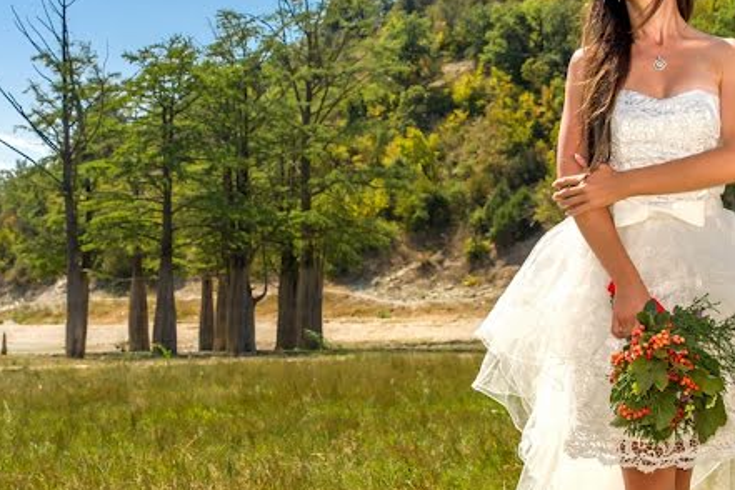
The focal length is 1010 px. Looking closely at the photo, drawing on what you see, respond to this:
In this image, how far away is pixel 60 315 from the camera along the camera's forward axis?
75.7 metres

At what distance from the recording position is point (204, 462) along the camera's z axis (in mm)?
7400

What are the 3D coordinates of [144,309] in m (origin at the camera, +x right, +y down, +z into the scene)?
(-8.90, 2.55, 39.33)

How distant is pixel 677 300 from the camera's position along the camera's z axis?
3557 millimetres

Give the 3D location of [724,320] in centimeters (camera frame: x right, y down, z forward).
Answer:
(119, 26, 355)

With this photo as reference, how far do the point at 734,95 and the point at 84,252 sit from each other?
3749 centimetres

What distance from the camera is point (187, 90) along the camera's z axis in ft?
113

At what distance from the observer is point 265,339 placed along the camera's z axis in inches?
2201

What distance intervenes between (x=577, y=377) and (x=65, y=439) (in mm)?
6447

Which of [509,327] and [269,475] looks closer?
[509,327]

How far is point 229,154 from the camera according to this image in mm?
34650

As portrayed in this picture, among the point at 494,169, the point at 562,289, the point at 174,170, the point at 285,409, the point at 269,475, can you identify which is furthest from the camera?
the point at 494,169

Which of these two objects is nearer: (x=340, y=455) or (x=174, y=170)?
(x=340, y=455)

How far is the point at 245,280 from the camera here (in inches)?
1482

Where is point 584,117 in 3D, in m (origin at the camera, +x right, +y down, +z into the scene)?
(0.79, -0.47, 3.83)

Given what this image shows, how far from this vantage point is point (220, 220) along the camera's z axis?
114 ft

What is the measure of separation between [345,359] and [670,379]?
18061 mm

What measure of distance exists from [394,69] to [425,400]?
2741cm

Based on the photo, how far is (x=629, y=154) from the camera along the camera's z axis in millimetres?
3690

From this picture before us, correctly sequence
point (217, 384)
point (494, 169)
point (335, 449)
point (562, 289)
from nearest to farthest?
1. point (562, 289)
2. point (335, 449)
3. point (217, 384)
4. point (494, 169)

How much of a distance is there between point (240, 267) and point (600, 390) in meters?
34.4

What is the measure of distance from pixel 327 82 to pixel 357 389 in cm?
2673

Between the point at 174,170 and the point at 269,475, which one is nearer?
the point at 269,475
